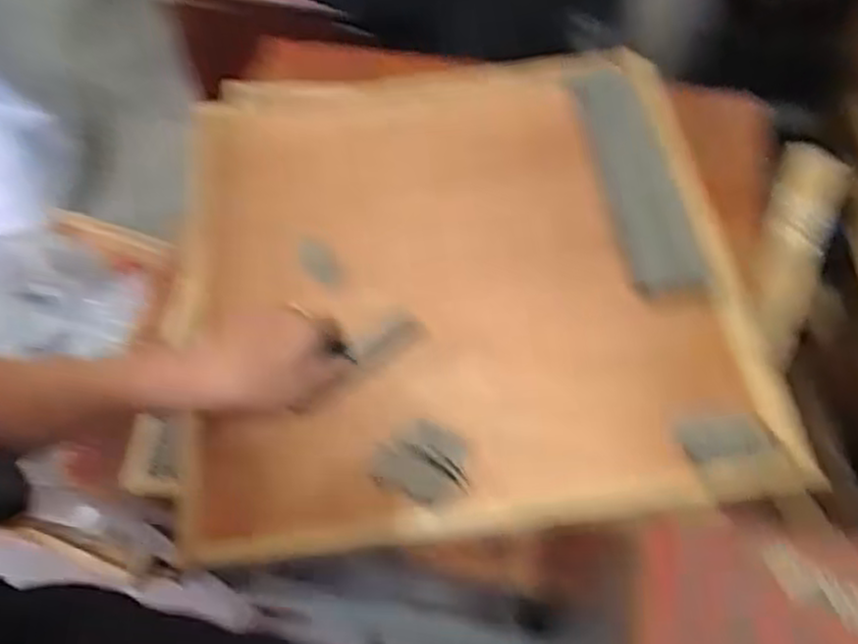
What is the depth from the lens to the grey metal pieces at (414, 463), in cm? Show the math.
Opposite edges: (372, 463), (468, 463)
True size parallel to the image plane ≈ 6.3 cm
Size in the image = 468 - 372 = 96 px
Focal length ≈ 740 px
Depth = focal length * true size / size in the image = 740 * 6.3 / 96 = 48.6 cm
